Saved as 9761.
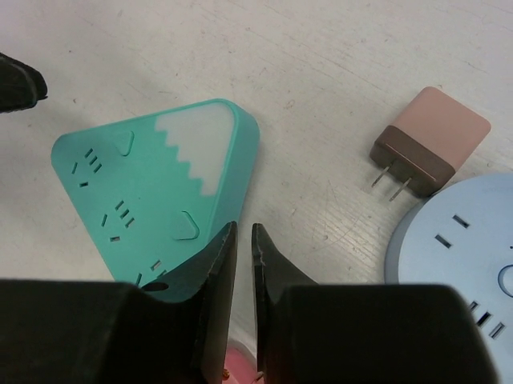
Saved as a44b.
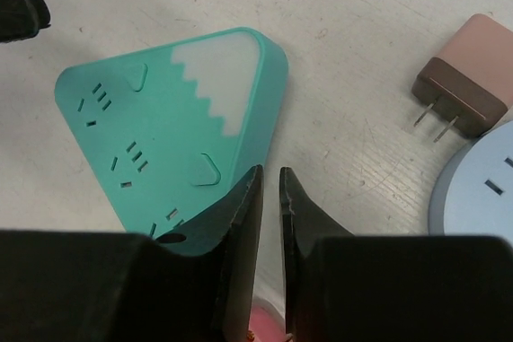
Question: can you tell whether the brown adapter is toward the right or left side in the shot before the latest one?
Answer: right

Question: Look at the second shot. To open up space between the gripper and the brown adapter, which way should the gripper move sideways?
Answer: left

